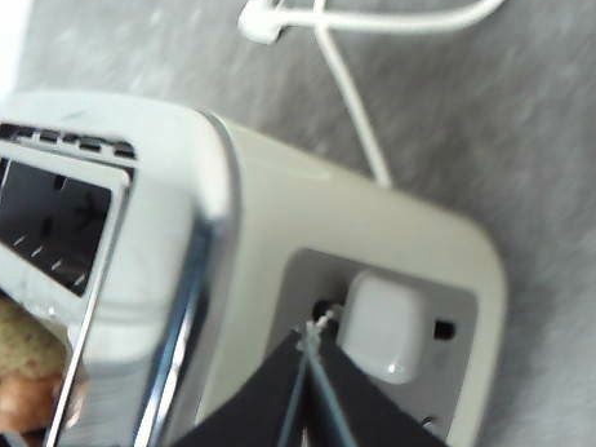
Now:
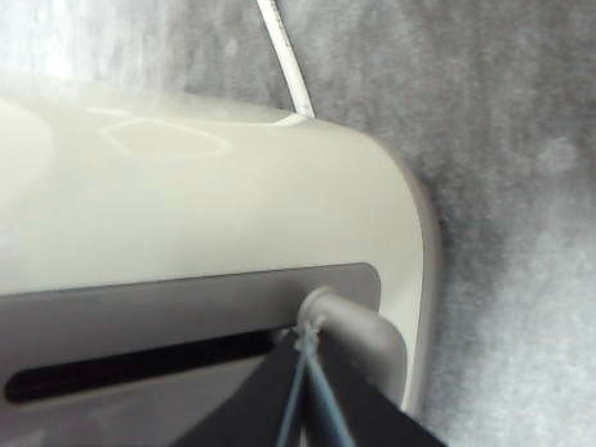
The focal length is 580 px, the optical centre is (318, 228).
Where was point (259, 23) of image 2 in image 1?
[351, 135]
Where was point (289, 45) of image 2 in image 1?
[378, 153]
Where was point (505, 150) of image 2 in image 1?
[551, 236]
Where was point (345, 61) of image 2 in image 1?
[426, 167]
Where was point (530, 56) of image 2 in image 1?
[572, 177]
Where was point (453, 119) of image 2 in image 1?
[512, 213]
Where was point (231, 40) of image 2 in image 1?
[322, 144]
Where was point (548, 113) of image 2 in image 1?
[584, 213]
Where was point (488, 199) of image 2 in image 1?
[536, 268]
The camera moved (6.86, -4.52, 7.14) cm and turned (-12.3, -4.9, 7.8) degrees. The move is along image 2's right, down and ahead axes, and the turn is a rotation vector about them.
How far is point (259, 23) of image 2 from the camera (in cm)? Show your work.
In image 1: (351, 135)
Lens distortion: small
Without the rotation = (351, 135) rotated by (12.3, 4.9, -7.8) degrees = (382, -8)
Disparity in x = 382 - 259 = 123 px
Pixels from centre = 382 - 318 = 64 px
Depth = (focal length × move right - pixels from centre × move ahead) / disparity = (580 × 6.86 - 64 × 7.14) / 123 = (3978.8 - 456.96) / 123 = 3521.84 / 123 = 28.6 cm
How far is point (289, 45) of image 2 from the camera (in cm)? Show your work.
In image 1: (378, 153)
Lens distortion: small
Without the rotation = (378, 153) rotated by (12.3, 4.9, -7.8) degrees = (413, 8)
Disparity in x = 413 - 289 = 124 px
Pixels from centre = 413 - 318 = 95 px
Depth = (focal length × move right - pixels from centre × move ahead) / disparity = (580 × 6.86 - 95 × 7.14) / 124 = (3978.8 - 678.3) / 124 = 3300.5 / 124 = 26.6 cm
